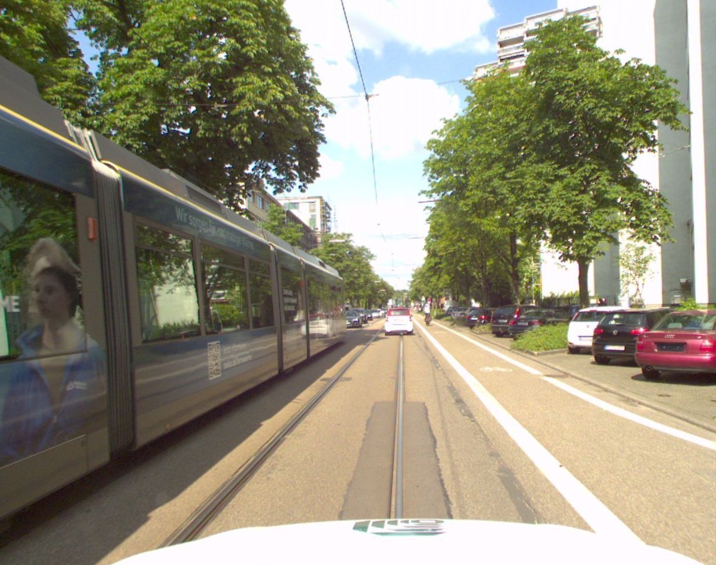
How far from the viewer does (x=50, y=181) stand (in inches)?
173

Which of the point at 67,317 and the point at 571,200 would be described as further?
the point at 571,200

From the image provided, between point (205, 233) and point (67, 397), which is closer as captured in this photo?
point (67, 397)

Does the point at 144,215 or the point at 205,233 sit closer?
the point at 144,215

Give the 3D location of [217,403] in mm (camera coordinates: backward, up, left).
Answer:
(-7677, -1632, 1871)

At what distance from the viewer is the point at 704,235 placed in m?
24.4

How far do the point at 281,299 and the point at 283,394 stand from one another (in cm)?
253

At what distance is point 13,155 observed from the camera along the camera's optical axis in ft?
13.1

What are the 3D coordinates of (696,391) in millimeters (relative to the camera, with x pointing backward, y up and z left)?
(-9242, -1874, -5870)

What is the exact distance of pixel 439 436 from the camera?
21.6 ft

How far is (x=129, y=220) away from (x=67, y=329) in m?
1.58

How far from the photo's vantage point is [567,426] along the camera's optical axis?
6.96m

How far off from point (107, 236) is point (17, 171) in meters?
1.26

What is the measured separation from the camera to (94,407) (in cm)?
464

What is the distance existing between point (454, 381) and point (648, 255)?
22303mm

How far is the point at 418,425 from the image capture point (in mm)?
7105

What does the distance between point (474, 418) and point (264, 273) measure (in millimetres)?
5611

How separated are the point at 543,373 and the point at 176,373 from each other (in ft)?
30.5

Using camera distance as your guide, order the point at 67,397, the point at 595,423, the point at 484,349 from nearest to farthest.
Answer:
the point at 67,397 < the point at 595,423 < the point at 484,349

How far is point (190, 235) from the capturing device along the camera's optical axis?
283 inches

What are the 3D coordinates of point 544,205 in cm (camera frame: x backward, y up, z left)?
(-1816, 245, -617)

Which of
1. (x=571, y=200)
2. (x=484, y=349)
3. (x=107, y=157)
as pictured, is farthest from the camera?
(x=484, y=349)

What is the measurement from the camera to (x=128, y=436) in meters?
5.30
